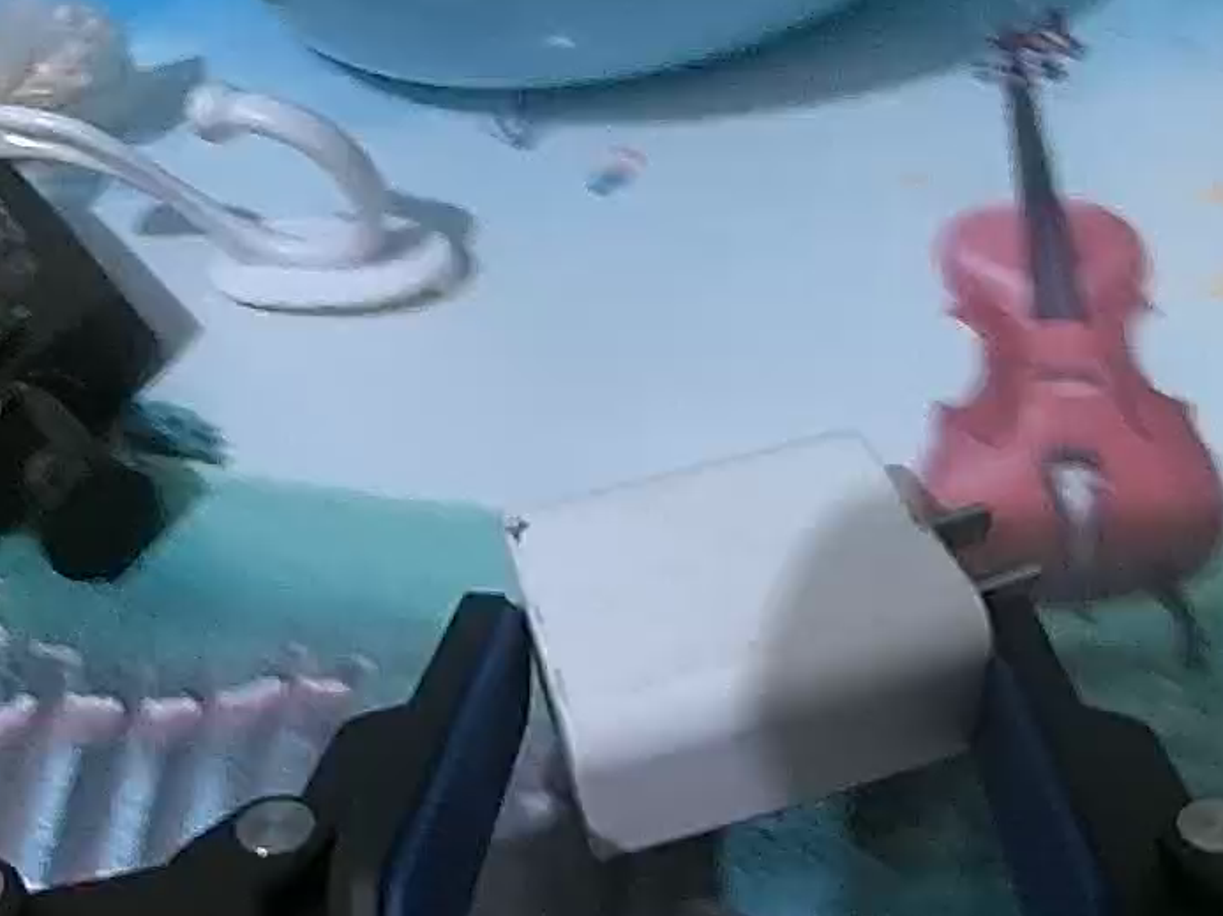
Q: Which is horizontally closer to the left edge of the image, the white charger plug or the white hook?
A: the white hook
Q: After exchanging the two side halves of this picture, would the left half contain the part of the black box at 52,274?
A: no
Q: Reading the scene left to right like a line of text, which comes first, the white charger plug or the white hook?
A: the white hook
Q: If the arm drove the camera straight at either of the white hook or the white charger plug at the same speed, which would leave more time to stop before impact?
A: the white hook
